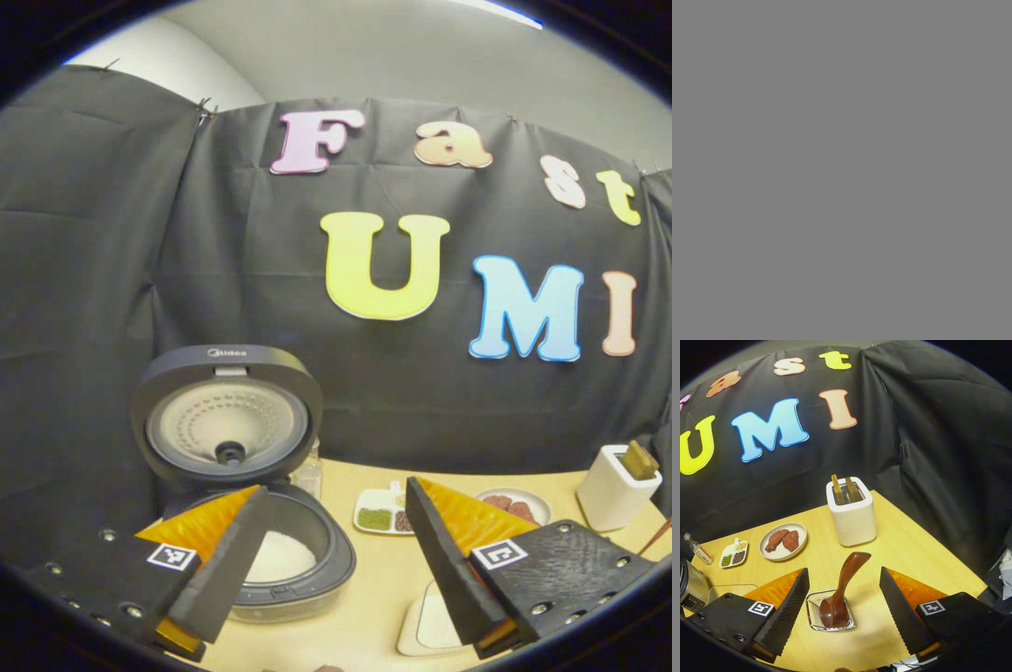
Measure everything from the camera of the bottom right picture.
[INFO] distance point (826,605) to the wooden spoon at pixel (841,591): 5.9 cm.
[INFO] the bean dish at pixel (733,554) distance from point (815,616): 49.6 cm.
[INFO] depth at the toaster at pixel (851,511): 36.9 cm.
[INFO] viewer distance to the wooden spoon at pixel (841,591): 19.9 cm.
